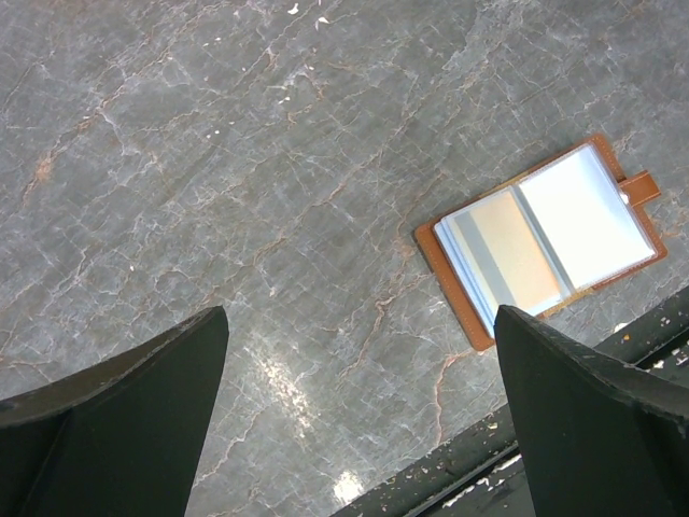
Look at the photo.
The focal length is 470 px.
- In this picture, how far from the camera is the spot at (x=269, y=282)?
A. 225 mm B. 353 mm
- B
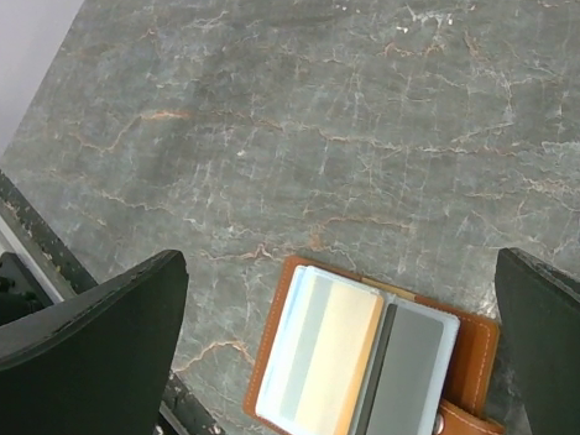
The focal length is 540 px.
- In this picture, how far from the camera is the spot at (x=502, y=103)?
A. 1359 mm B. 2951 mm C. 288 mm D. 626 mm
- C
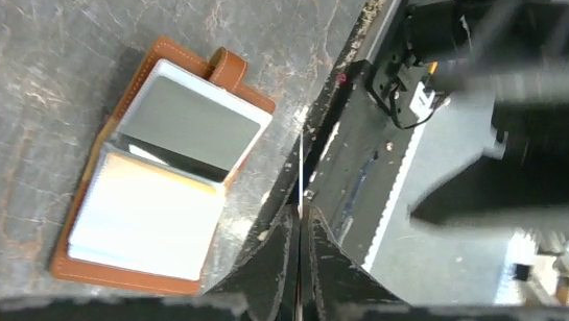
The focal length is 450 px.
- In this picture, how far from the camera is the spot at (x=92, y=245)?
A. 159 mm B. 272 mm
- B
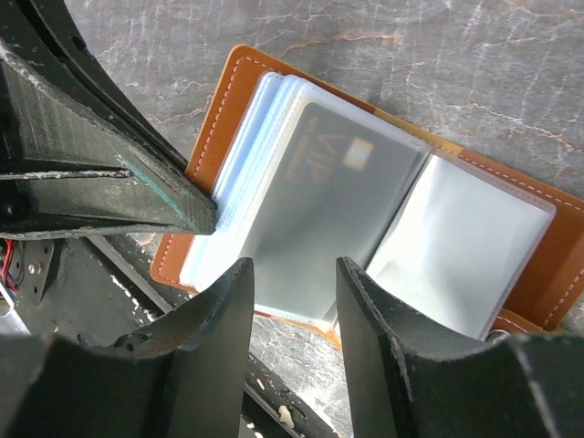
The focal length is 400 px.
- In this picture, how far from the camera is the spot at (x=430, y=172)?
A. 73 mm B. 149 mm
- B
